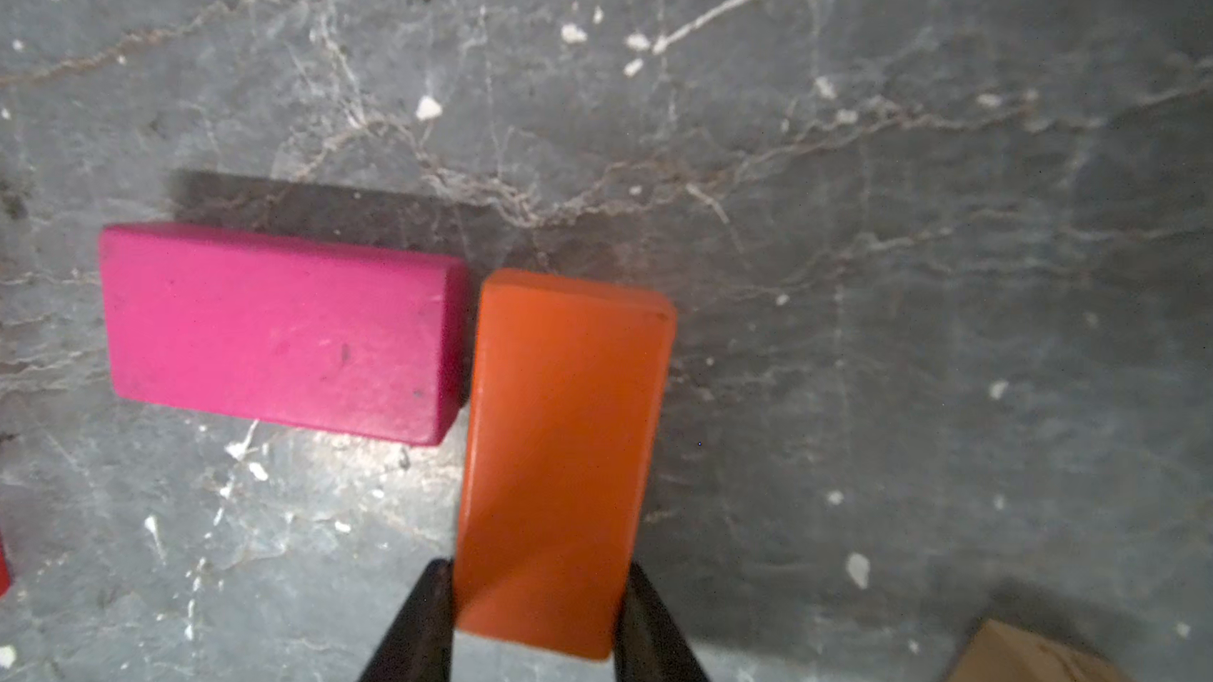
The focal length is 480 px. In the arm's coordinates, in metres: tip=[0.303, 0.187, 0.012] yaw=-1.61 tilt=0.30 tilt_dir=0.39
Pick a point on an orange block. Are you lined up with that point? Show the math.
Orange block: at (559, 459)
Where the gripper would land: (543, 583)
Offset right in the picture ≈ 0.004 m
Offset up in the picture ≈ 0.032 m
Picture right, in the arm's axes = (cos(yaw), sin(yaw)) = (cos(-1.61), sin(-1.61)) = (-0.039, -0.999)
Picture up, in the arm's axes = (-sin(yaw), cos(yaw)) = (0.999, -0.039)
Move = offset right · picture right + offset up · picture up = 0.004 · (-0.039, -0.999) + 0.032 · (0.999, -0.039) = (0.032, -0.005) m
New position = tip + move = (0.303, 0.187) + (0.032, -0.005) = (0.335, 0.182) m
Length of the move = √(0.032² + (-0.005)²) = 0.032 m
Lined up (within 0.02 m)? 0.032 ≥ 0.02, so no
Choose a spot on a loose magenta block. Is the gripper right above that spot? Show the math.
Loose magenta block: at (281, 328)
Where the gripper would land: (543, 583)
Offset right in the picture ≈ -0.043 m
Offset up in the picture ≈ 0.049 m
Picture right, in the arm's axes = (cos(yaw), sin(yaw)) = (cos(-1.61), sin(-1.61)) = (-0.039, -0.999)
Picture up, in the arm's axes = (-sin(yaw), cos(yaw)) = (0.999, -0.039)
Move = offset right · picture right + offset up · picture up = -0.043 · (-0.039, -0.999) + 0.049 · (0.999, -0.039) = (0.051, 0.041) m
New position = tip + move = (0.303, 0.187) + (0.051, 0.041) = (0.354, 0.228) m
Length of the move = √(0.051² + 0.041²) = 0.065 m
Lined up (within 0.02 m)? 0.065 ≥ 0.02, so no
